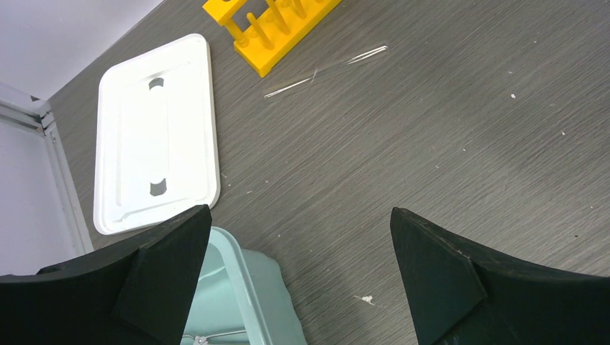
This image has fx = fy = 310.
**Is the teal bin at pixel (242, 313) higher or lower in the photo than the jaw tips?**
lower

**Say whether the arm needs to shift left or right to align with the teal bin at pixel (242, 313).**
left

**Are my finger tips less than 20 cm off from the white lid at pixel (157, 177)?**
no

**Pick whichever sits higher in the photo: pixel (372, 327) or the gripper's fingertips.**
the gripper's fingertips

